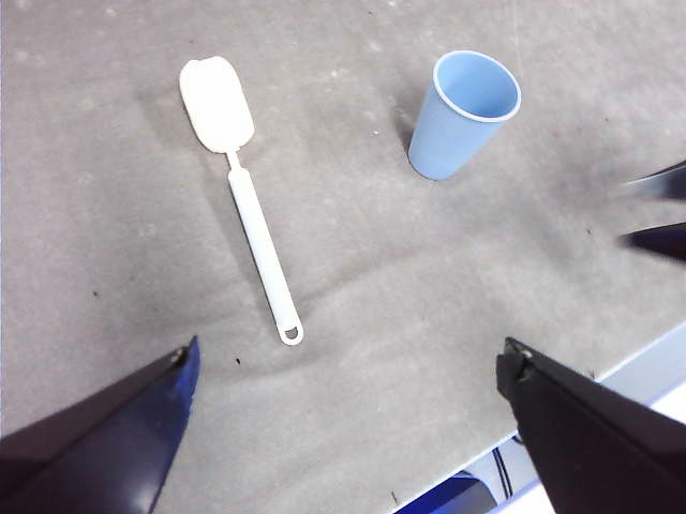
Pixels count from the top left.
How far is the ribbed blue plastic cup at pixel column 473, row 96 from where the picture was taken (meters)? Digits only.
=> 0.451
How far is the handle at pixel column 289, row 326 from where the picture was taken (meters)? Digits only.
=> 0.400
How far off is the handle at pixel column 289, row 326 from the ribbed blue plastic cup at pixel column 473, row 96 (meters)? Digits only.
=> 0.267
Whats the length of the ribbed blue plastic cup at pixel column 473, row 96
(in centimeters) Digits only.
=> 12.0
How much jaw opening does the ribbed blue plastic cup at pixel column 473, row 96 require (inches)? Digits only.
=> 2.7
